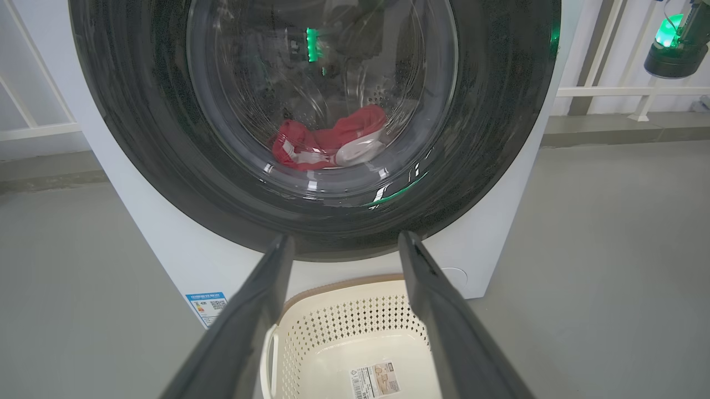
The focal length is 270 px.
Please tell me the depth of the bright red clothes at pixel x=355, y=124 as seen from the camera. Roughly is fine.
43 cm.

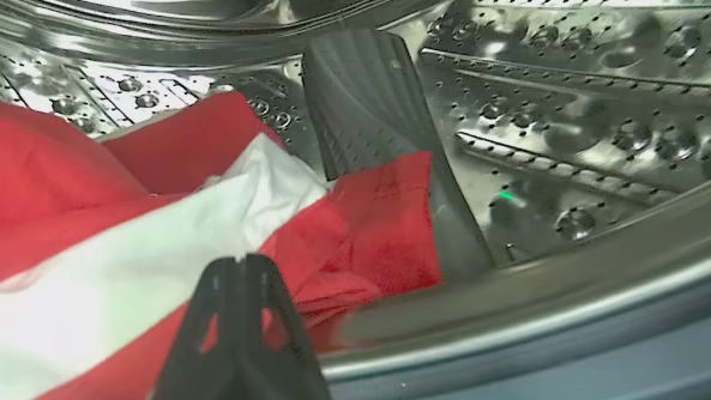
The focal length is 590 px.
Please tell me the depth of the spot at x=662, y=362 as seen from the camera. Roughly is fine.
12 cm.

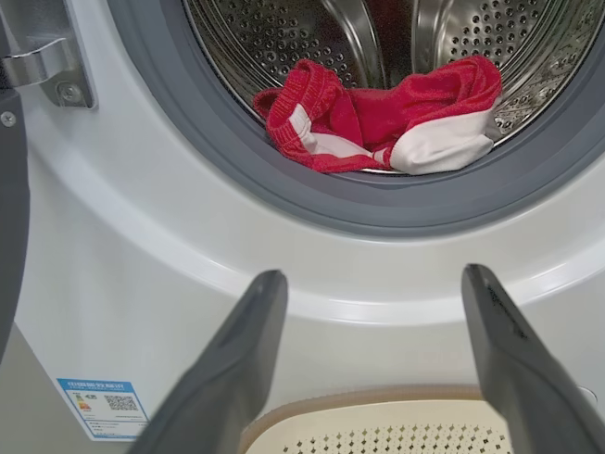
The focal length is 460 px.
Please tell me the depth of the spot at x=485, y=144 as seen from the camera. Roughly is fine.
34 cm.

